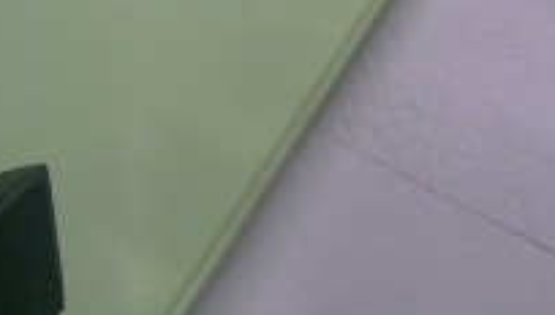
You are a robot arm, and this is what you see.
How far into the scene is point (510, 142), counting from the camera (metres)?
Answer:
Depth: 0.184 metres.
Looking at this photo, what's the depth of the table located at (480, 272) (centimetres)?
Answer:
I'd estimate 16.8 centimetres.
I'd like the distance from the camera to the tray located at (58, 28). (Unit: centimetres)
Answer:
About 22.2 centimetres.
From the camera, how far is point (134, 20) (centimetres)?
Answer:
Maybe 21.9 centimetres.
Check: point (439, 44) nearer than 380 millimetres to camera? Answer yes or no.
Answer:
Yes.
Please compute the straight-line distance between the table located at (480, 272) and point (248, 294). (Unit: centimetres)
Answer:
Best guess: 6.7 centimetres.
